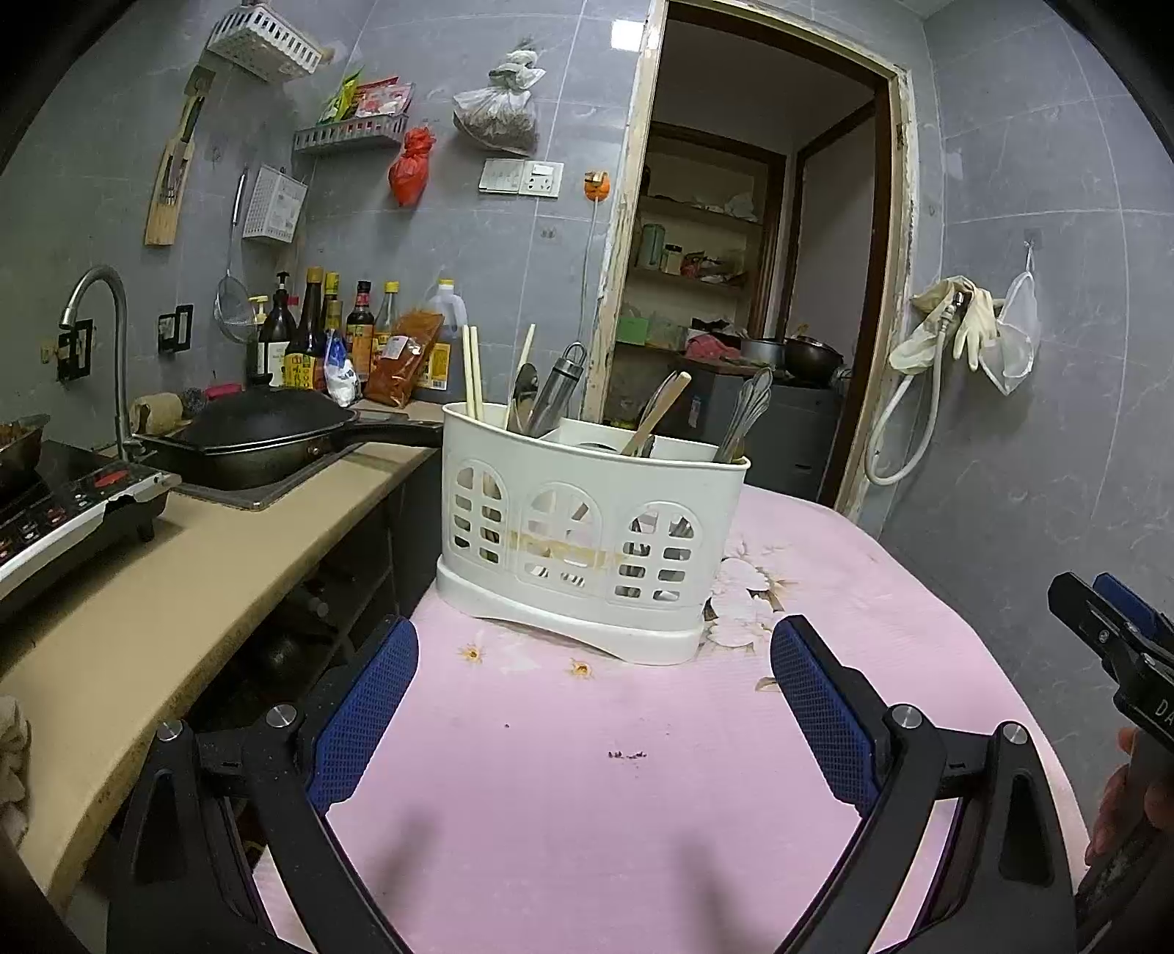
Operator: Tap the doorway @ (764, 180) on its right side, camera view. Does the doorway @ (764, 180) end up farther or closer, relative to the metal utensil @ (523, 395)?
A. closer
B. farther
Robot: A
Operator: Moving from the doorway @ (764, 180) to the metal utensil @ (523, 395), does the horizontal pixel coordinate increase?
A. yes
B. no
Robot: B
